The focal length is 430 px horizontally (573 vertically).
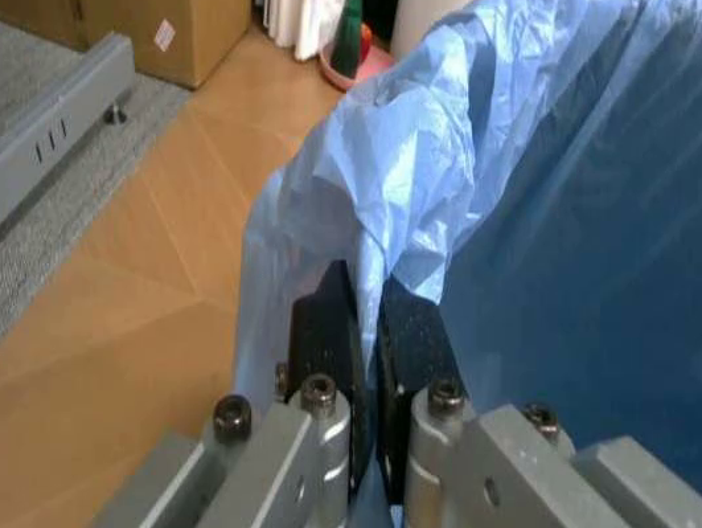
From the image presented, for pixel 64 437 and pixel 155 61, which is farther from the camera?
pixel 155 61

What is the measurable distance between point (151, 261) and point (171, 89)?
382mm

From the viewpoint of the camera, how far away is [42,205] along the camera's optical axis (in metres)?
0.600

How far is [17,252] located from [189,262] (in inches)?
8.79

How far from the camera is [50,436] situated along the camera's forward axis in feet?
1.381

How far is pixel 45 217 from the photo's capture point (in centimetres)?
58.8

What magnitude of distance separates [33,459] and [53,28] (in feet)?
2.404

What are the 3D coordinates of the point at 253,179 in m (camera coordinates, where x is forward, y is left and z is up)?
(0.745, 0.172, 0.111)

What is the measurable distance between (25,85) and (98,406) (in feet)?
1.850

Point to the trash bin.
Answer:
(590, 232)

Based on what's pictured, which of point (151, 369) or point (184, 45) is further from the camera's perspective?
point (184, 45)

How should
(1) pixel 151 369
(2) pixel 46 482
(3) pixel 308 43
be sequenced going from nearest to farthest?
(2) pixel 46 482, (1) pixel 151 369, (3) pixel 308 43

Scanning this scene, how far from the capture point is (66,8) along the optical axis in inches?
32.38

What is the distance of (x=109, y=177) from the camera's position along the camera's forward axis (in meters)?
0.666

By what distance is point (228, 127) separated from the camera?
82.3 cm

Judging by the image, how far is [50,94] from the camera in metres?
0.602

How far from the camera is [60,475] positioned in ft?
1.319

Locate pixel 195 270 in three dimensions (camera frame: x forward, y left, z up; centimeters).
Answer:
(59.8, 22.3, -0.7)
